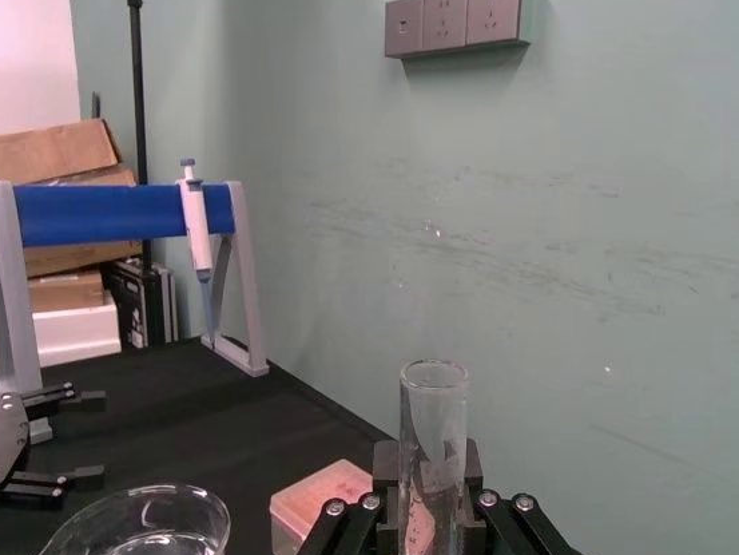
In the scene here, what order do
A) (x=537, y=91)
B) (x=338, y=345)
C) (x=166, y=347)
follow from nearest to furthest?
(x=537, y=91), (x=166, y=347), (x=338, y=345)

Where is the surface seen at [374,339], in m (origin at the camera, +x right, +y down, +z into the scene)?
(0.012, 0.124, 1.069)

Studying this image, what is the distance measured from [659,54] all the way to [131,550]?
705mm

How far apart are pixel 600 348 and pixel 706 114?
1.042ft

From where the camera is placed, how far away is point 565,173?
708mm

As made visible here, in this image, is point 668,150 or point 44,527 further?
point 668,150

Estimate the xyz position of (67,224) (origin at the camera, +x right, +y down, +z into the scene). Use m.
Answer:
(-0.348, -0.062, 0.620)

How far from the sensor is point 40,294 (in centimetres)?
167.4

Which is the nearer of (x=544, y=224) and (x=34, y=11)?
(x=544, y=224)

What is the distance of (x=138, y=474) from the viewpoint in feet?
1.80

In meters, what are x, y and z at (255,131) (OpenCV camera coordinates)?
(-0.279, -0.359, 1.303)

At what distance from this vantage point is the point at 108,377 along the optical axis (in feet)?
2.48

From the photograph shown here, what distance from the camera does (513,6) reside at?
0.69m

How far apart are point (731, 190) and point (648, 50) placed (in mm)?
194

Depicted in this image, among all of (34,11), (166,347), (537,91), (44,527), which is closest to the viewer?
(44,527)

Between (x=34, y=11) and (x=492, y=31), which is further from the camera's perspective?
(x=34, y=11)

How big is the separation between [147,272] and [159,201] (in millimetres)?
559

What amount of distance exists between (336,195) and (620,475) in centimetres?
72.2

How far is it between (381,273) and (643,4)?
1.998 ft

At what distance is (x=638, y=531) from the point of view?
698mm

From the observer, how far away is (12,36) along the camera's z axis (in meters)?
2.27

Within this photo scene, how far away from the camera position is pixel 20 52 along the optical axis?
7.533 feet

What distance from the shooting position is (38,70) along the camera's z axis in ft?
7.71
